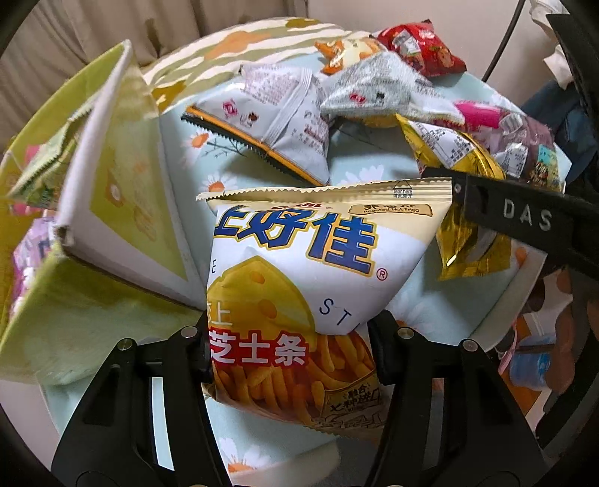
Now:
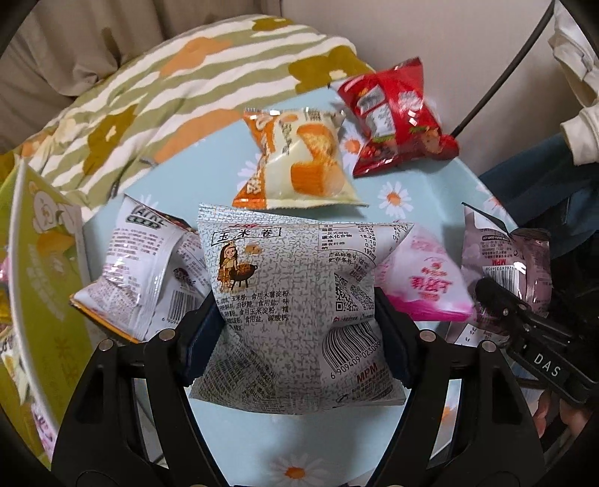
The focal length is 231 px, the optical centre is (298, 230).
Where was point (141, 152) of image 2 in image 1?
hidden
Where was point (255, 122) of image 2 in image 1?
[326, 44]
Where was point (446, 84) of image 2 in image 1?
hidden
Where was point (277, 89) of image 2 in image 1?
hidden
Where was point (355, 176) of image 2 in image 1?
hidden
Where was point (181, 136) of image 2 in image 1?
hidden
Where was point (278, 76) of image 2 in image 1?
hidden
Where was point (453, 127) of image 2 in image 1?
hidden
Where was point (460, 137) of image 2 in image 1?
hidden
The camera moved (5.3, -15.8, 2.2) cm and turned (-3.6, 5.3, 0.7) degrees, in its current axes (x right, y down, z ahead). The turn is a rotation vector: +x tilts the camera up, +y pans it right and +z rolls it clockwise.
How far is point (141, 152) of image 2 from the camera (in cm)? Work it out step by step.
In image 1: hidden, so can't triangulate
Depth by eye ≈ 44.2 cm
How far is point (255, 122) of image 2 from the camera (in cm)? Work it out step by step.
In image 1: (326, 44)
Lens distortion: too large to triangulate
Depth by eye ≈ 19.3 cm
